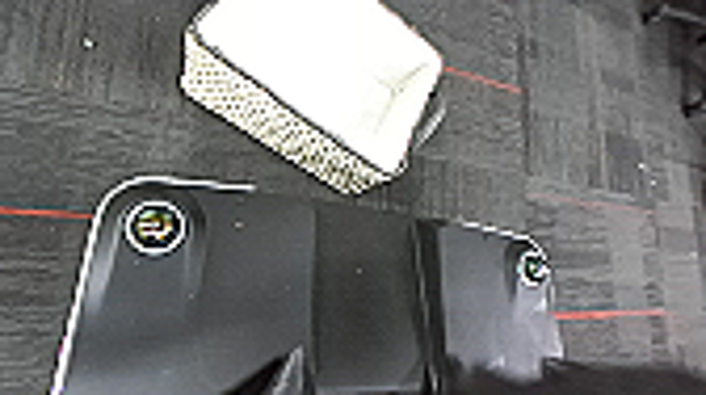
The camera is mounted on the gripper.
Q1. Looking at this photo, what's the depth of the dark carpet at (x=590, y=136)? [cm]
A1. 120.4 cm

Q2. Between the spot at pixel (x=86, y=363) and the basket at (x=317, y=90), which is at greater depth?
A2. the basket at (x=317, y=90)

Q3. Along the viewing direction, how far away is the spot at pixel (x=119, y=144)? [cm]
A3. 62.2 cm

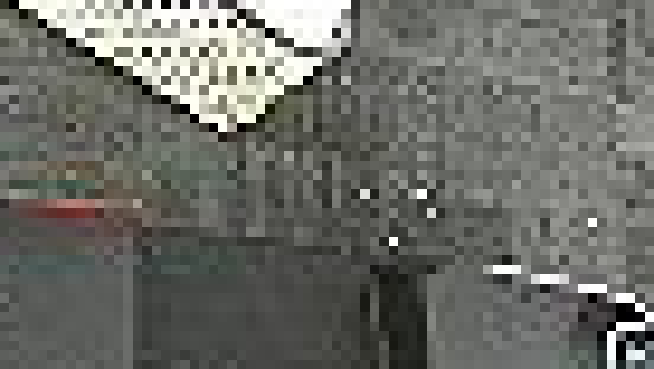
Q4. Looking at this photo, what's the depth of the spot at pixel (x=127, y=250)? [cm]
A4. 45.2 cm

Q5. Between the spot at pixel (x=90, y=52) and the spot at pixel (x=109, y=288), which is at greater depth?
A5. the spot at pixel (x=90, y=52)

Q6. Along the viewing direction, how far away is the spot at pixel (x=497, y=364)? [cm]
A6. 55.3 cm

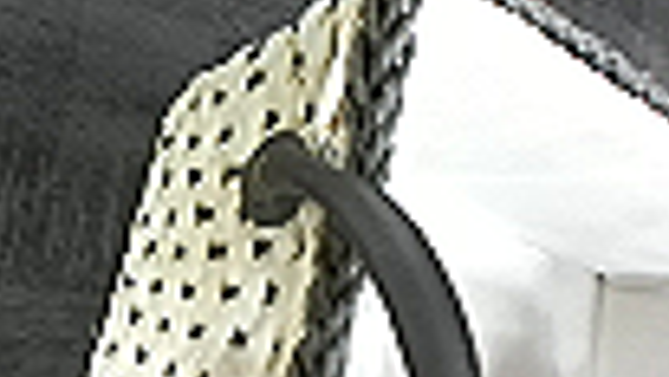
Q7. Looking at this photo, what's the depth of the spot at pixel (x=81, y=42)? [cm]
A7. 62.5 cm

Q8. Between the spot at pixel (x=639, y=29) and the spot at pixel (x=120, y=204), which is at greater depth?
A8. the spot at pixel (x=639, y=29)

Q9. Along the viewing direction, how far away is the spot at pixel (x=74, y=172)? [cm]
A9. 61.7 cm

